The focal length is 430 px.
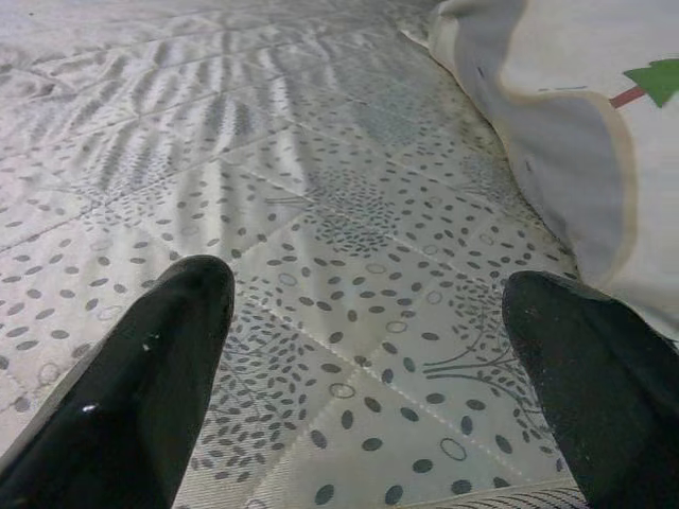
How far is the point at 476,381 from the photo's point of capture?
21.4 cm

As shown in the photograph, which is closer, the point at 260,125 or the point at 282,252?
the point at 282,252

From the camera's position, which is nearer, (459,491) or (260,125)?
(459,491)

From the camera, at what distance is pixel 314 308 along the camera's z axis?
0.788 ft

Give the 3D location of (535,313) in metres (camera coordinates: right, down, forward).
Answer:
(0.039, 0.012, 0.088)

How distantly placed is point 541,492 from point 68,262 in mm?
268

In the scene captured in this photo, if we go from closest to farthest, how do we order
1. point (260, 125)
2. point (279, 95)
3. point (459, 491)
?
point (459, 491), point (260, 125), point (279, 95)

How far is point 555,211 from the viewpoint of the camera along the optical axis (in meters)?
0.31

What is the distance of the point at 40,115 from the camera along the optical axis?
15.08 inches

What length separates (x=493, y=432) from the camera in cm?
19.5

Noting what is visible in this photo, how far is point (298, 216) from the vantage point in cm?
30.4

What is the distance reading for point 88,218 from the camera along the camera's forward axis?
11.07 inches

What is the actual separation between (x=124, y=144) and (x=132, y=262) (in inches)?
6.01

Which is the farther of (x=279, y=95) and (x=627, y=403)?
(x=279, y=95)

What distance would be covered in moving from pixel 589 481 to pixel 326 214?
0.25 m

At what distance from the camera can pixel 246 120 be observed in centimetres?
41.7

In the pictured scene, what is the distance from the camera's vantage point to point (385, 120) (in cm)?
45.5

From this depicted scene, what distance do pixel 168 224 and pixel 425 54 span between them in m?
0.55

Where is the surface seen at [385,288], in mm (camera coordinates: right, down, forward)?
(24, 21, 258)

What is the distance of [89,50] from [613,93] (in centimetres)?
55.8

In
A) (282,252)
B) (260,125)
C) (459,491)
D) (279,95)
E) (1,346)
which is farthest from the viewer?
(279,95)

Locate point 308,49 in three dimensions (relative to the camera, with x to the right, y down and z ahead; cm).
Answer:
(-5.3, -29.3, 62.1)

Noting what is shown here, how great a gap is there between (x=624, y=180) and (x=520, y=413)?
0.15 m
